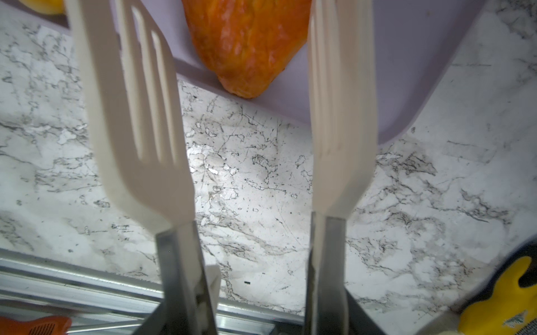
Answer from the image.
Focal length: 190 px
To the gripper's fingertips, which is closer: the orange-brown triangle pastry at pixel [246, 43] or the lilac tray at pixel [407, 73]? the orange-brown triangle pastry
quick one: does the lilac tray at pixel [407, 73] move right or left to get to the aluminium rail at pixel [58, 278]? left
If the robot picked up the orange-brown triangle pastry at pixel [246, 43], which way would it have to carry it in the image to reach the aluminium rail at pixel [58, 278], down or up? down
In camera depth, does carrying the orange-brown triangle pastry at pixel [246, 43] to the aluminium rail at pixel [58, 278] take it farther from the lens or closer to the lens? farther
